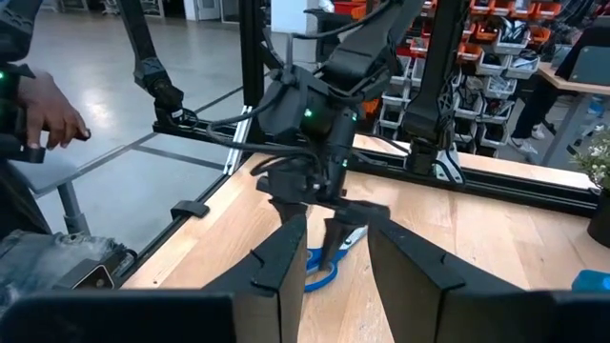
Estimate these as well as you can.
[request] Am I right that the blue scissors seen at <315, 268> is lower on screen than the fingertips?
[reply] yes
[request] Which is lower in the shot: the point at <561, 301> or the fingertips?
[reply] the point at <561, 301>
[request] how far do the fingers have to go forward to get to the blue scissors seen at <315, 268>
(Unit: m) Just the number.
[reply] 0.252
